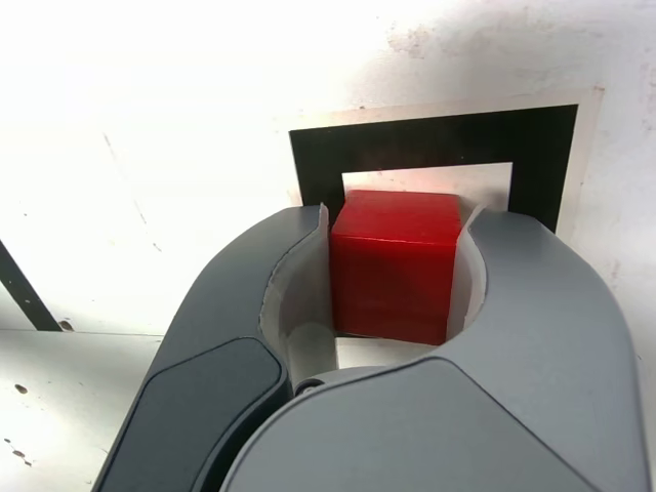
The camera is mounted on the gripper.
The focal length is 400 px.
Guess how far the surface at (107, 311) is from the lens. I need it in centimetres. 22.7 cm or so.
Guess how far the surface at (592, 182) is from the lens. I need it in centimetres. 14.0 cm or so.
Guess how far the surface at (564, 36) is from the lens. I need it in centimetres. 11.8 cm or so.
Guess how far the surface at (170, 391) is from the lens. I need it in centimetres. 6.8 cm or so.
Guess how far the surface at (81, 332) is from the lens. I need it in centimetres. 24.3 cm or so.
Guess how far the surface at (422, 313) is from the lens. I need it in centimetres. 12.0 cm or so.
